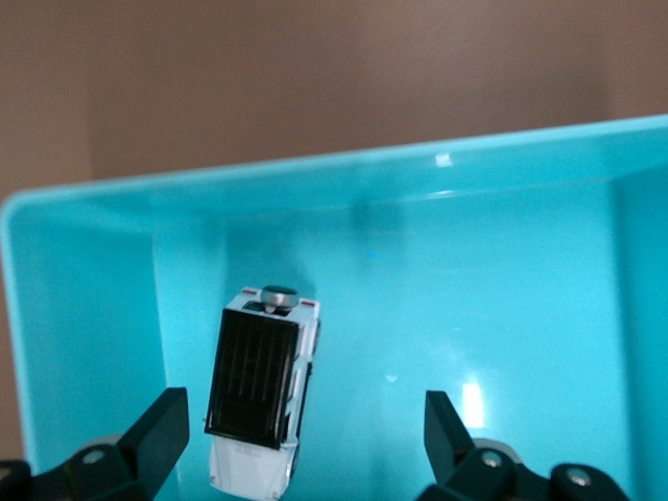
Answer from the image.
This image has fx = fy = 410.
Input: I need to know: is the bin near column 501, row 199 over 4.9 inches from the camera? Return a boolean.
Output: true
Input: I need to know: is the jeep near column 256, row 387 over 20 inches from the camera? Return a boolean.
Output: false
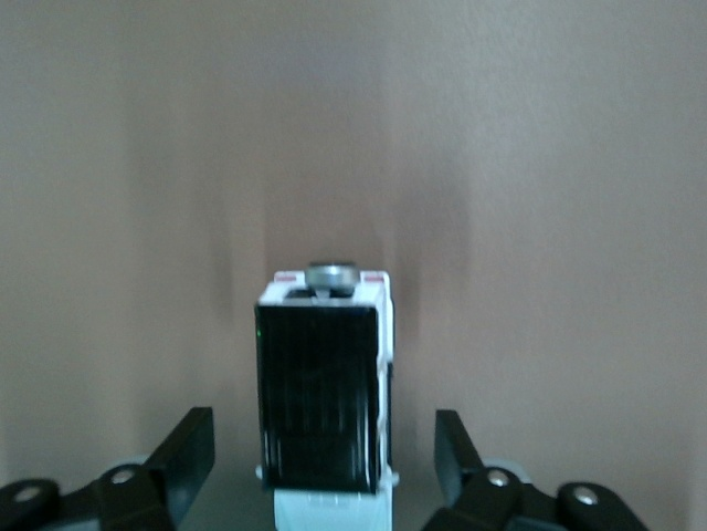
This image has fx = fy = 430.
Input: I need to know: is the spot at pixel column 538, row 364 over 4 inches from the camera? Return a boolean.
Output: true
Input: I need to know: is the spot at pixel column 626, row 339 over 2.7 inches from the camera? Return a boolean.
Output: true
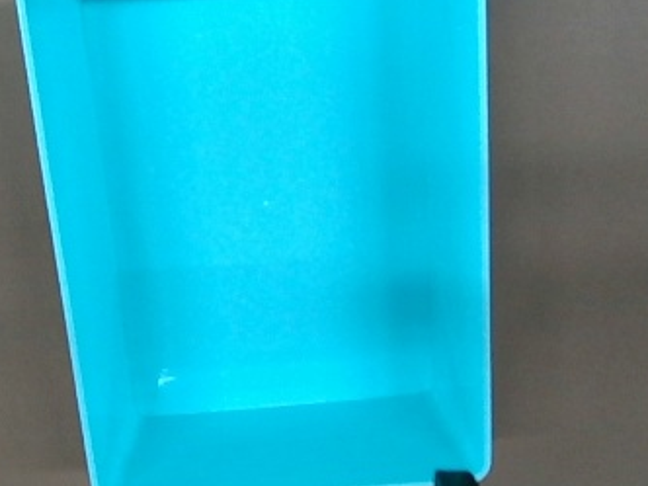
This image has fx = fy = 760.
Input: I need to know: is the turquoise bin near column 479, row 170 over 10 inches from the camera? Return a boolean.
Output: true
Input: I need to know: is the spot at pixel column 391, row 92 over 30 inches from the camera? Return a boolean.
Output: false
